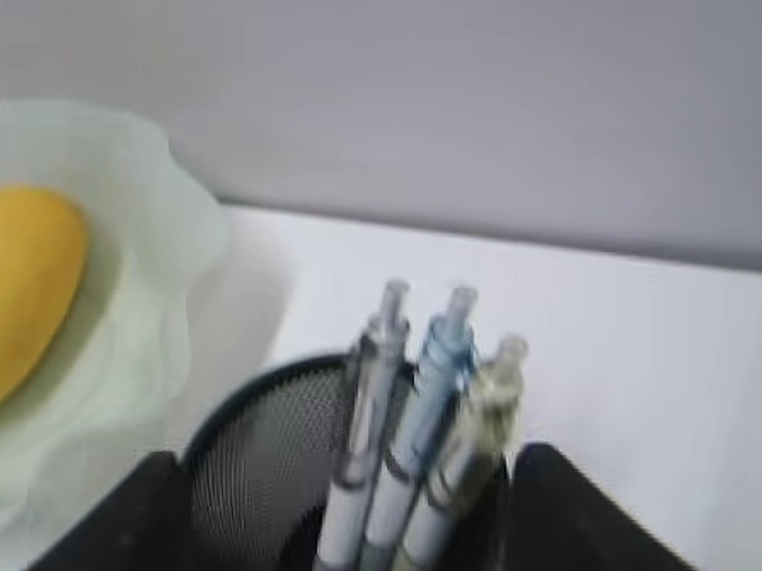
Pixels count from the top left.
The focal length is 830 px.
[request] how far forward along the approach axis is the pen holder at x=258, y=462 relative to the finger tips
(Unit: m) A rough figure will do. Digits only.
[reply] 0.11
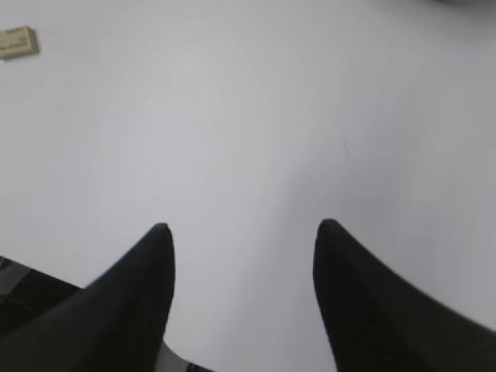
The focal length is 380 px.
[request] how far forward along the approach axis is the small yellow eraser at x=18, y=42 relative to the finger tips
(Unit: m) A rough figure will do. Digits only.
[reply] 0.24
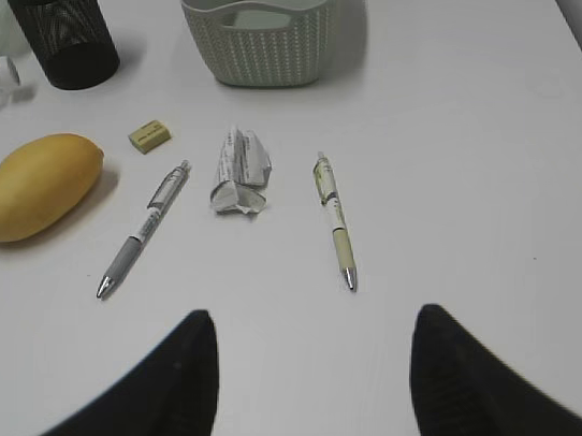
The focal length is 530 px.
[request] how far forward along the approach axis is the eraser at x=153, y=133 relative to the finger tips
(Unit: m) A rough figure will do. Digits only.
[reply] 0.39
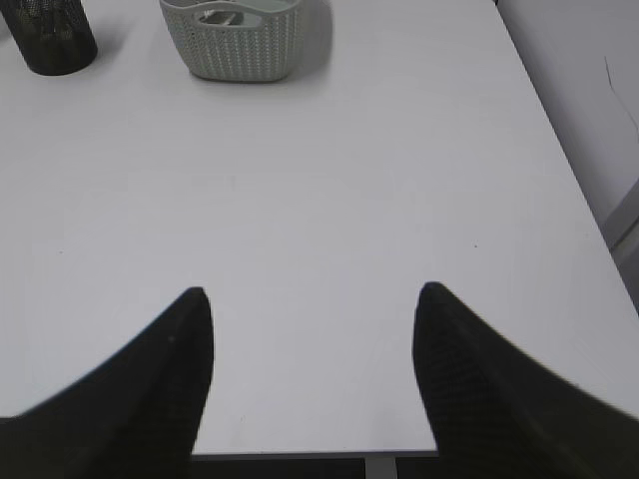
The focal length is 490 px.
[request] how far forward along the approach axis is the basket at x=243, y=40 relative to the finger tips
(Unit: m) A rough figure will do. Digits only.
[reply] 0.41
